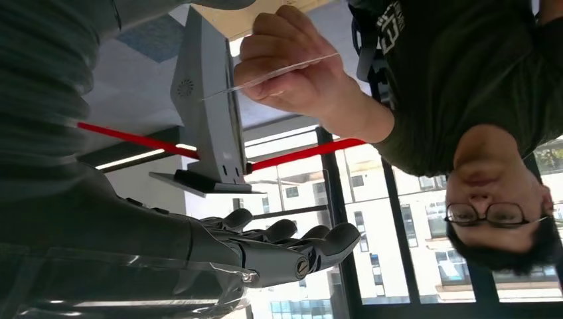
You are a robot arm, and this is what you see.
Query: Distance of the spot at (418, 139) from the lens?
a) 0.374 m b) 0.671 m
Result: b) 0.671 m
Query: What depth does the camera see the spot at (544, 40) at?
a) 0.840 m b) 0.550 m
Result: b) 0.550 m
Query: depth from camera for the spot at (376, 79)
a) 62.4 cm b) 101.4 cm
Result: b) 101.4 cm
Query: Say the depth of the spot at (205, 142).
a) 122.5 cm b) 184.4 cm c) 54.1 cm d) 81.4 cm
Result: a) 122.5 cm
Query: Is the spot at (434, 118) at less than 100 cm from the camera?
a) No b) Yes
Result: b) Yes
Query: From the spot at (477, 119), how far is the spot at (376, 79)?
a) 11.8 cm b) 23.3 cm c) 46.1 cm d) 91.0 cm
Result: c) 46.1 cm
